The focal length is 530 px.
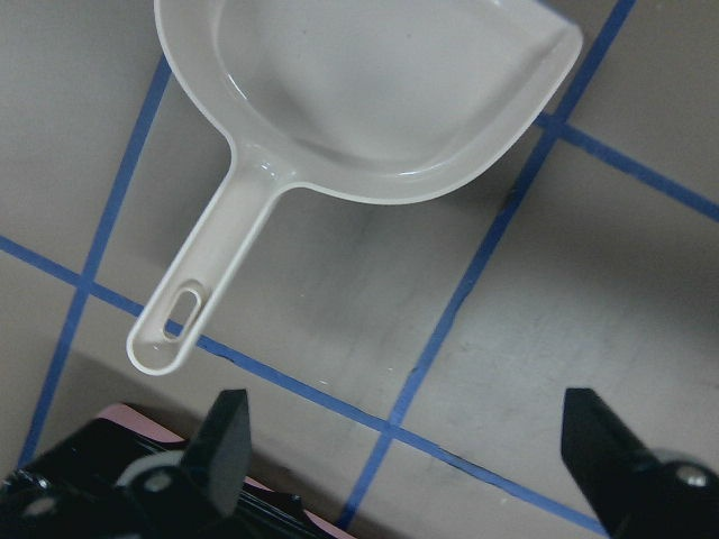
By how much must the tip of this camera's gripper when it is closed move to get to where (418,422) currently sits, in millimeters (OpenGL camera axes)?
(26, -77, -234)

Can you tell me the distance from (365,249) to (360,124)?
0.278 ft

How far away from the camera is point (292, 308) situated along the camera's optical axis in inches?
14.84

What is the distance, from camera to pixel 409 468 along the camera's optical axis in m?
0.402

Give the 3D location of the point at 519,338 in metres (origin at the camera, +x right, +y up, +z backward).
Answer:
(0.108, -0.050, -0.376)

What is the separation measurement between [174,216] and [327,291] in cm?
11.8

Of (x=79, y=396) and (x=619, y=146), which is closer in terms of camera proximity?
(x=619, y=146)

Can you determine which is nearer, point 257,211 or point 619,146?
point 257,211

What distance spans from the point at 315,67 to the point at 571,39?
0.532 ft

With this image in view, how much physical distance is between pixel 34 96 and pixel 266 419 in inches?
10.90

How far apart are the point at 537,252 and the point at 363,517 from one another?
245 mm

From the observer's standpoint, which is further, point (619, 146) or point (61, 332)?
point (61, 332)

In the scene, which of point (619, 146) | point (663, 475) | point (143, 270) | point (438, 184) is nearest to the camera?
point (663, 475)

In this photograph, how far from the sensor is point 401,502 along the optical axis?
40.9cm

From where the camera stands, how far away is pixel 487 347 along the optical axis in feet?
1.242

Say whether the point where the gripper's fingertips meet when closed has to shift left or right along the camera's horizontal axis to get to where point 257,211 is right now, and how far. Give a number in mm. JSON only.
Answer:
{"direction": "left", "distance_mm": 79}

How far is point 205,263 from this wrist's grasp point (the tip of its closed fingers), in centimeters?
19.5

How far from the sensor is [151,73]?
345mm

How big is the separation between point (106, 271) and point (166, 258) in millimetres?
46

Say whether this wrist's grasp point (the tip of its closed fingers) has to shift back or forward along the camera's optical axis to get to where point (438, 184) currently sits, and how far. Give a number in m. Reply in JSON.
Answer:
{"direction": "forward", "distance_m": 0.156}

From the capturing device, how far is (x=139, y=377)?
0.392m

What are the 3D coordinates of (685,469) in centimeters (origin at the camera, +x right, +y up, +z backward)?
(5.9, -3.8, -9.8)

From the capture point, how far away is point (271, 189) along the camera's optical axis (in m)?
0.320

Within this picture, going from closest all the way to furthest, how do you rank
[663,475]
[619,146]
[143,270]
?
[663,475] < [619,146] < [143,270]

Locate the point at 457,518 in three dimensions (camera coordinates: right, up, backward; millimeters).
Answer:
(70, -196, -410)

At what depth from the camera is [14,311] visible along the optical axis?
0.385 metres

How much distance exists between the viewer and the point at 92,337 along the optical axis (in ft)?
1.269
